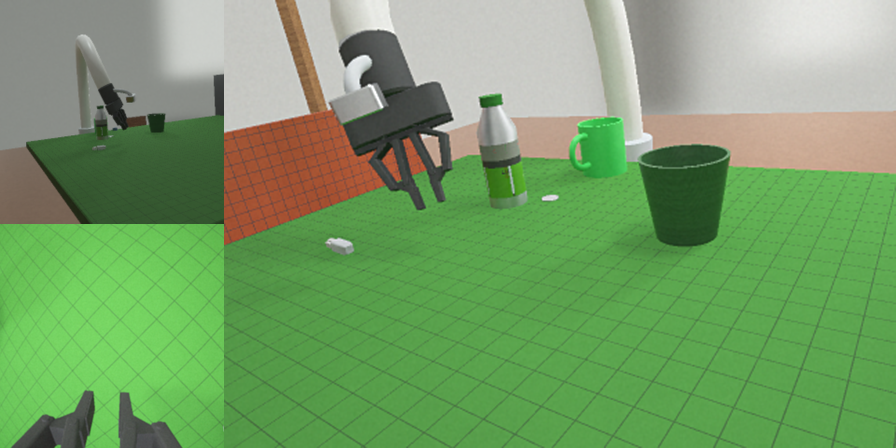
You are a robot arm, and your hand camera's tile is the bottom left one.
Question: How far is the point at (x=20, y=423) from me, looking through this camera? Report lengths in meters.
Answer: Depth: 0.203 meters.

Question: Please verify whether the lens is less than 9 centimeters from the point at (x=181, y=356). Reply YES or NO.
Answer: NO.

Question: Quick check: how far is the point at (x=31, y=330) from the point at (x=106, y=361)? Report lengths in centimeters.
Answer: The distance is about 10.5 centimeters.

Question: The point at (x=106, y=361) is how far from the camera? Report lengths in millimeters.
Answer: About 168 millimeters from the camera.

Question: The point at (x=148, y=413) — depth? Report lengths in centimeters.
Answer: I'd say 15.5 centimeters.

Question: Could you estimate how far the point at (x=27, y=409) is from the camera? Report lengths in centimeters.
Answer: Approximately 19.8 centimeters.

